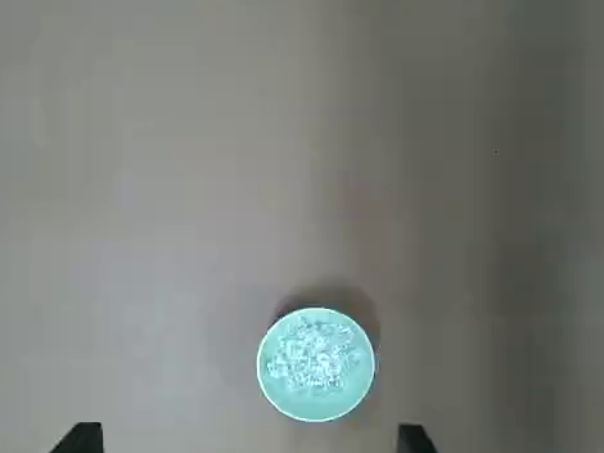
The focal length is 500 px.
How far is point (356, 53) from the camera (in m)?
0.58
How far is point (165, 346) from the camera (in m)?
0.62
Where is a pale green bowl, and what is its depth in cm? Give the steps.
Location: (315, 363)
Edges: (316, 308), (316, 421)
Span in pixels = 421 - 308 = 113 px
Actual span ≈ 13.6 cm
Distance = focal length × actual span / span in pixels = 500 × 13.6 / 113 = 60.2 cm
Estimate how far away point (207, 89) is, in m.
0.59
